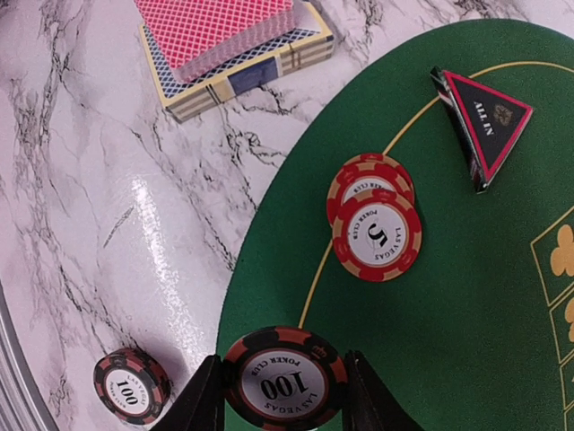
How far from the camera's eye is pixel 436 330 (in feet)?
0.44

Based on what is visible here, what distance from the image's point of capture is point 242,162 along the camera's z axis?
0.15 meters

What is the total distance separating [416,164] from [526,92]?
100 millimetres

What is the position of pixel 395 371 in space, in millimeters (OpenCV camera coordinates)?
(57, 78, 133)

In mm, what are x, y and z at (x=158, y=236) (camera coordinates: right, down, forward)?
(-62, 12, 149)

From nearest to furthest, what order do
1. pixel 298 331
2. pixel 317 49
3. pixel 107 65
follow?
pixel 298 331 < pixel 317 49 < pixel 107 65

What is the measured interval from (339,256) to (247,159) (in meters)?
0.06

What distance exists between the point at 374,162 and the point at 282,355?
9.1 cm

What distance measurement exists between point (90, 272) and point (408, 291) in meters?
0.17

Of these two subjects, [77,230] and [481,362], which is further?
[77,230]

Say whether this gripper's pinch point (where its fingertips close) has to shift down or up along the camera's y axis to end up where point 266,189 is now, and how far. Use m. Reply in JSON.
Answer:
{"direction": "up", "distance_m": 0.063}

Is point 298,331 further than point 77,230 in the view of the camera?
No

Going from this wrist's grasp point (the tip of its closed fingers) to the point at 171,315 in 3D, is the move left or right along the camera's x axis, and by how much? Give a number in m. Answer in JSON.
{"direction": "left", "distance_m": 0.056}

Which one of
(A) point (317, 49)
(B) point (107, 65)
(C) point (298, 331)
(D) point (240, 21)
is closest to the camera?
(C) point (298, 331)

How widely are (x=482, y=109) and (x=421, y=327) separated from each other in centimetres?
11.5

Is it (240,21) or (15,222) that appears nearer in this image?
(240,21)

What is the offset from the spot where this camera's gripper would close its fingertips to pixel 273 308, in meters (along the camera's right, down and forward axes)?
(-0.004, -0.007, 0.046)

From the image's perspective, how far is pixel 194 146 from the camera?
0.15m

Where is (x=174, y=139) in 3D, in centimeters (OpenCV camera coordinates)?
(-5.5, -3.9, 15.3)

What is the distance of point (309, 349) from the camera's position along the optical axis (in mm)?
82

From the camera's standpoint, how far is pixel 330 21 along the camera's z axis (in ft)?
0.50

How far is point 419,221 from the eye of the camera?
126mm

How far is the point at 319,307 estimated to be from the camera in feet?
0.45

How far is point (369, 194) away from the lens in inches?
5.07

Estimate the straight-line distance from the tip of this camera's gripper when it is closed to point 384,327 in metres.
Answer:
0.06

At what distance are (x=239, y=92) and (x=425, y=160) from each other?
0.10 m

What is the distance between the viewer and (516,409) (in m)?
0.12
